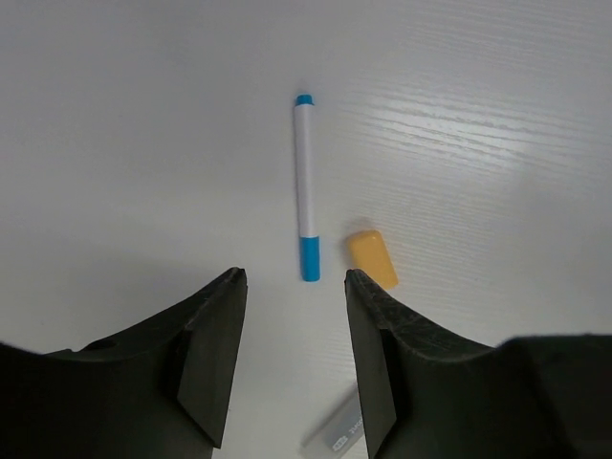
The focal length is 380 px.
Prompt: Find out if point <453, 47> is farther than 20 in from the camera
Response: No.

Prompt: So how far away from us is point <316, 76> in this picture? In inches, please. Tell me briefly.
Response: 9.5 in or so.

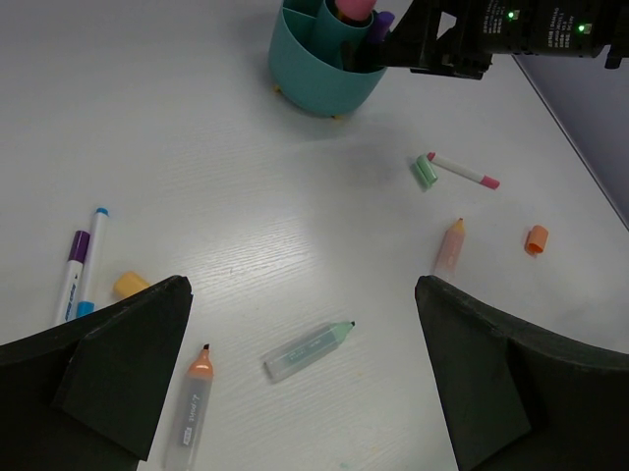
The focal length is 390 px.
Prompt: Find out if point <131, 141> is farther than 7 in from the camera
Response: Yes.

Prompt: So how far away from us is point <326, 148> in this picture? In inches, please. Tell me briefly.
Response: 19.6 in or so.

